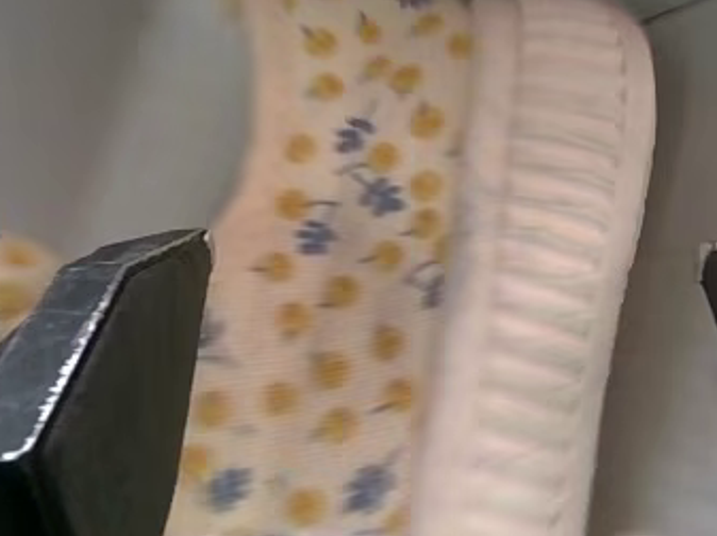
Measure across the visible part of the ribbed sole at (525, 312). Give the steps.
Real span: about 3.0 cm
Edge pixels: (448, 303), (619, 324)
Span in pixels = sqrt((619 - 448)^2 + (324 - 303)^2) = 172 px
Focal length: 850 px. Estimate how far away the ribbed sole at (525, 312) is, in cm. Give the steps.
Distance from the camera = focal length * real span / span in pixels = 850 * 3.0 / 172 = 14.8 cm
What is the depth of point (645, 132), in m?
0.151
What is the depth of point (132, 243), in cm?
9.0
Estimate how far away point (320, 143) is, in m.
0.147
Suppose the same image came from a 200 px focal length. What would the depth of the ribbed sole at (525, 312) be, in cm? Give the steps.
Distance from the camera = focal length * real span / span in pixels = 200 * 3.0 / 172 = 3.5 cm
